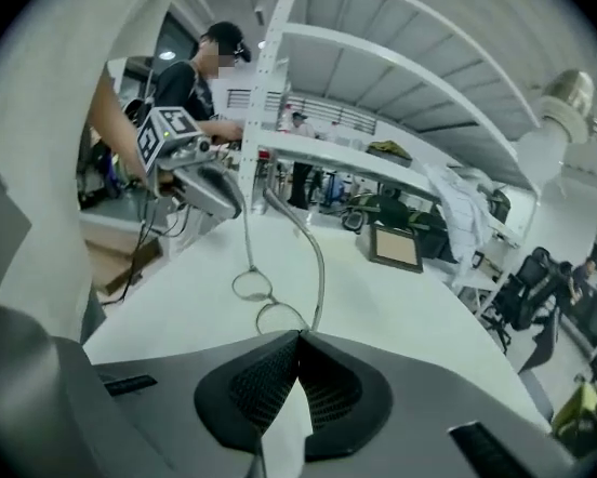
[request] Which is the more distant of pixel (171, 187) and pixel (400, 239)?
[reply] pixel (400, 239)
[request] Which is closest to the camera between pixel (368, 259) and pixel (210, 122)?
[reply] pixel (368, 259)
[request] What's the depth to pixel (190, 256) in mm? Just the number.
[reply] 256
